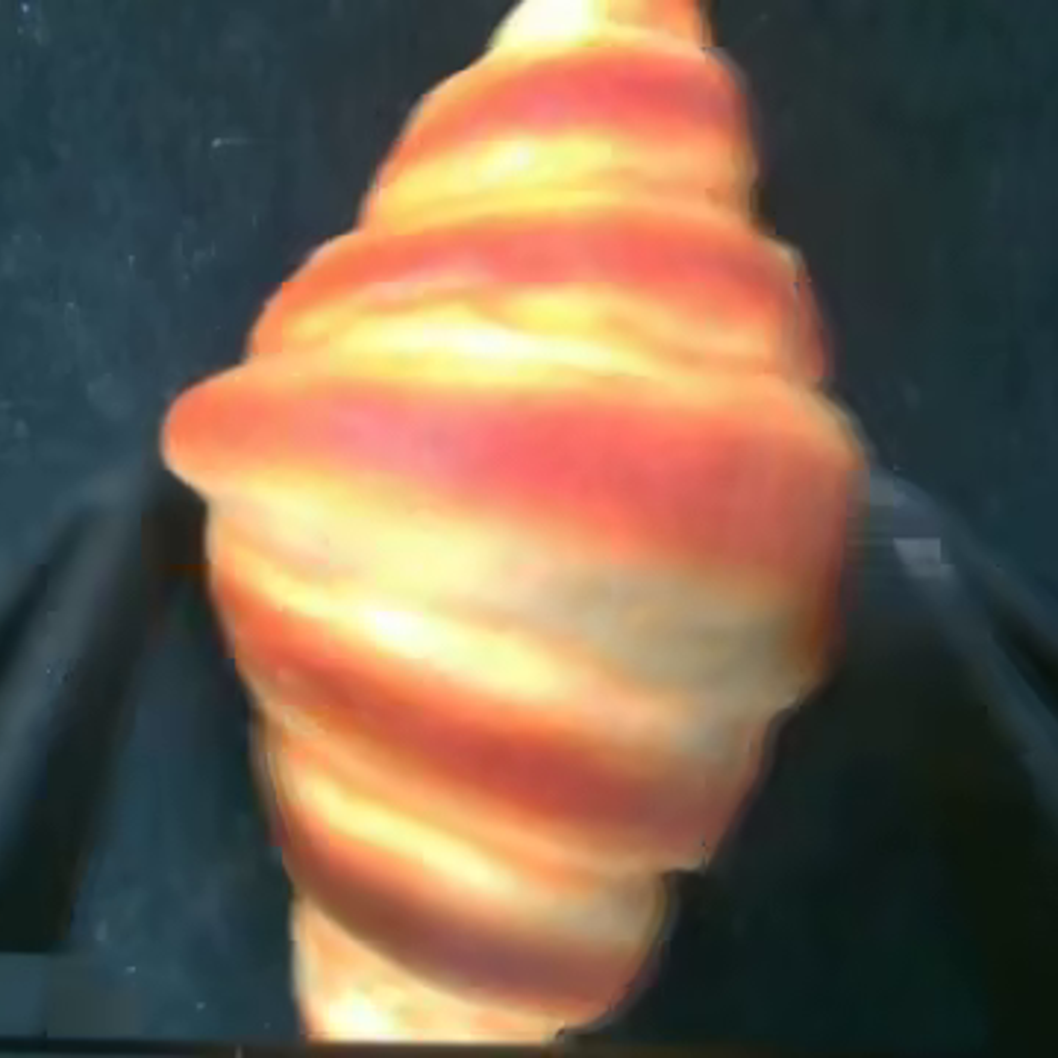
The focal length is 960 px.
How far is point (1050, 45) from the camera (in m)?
0.13
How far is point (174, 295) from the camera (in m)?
0.13
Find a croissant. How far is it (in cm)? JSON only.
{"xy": [518, 454], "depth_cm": 8.5}
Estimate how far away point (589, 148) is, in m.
0.10
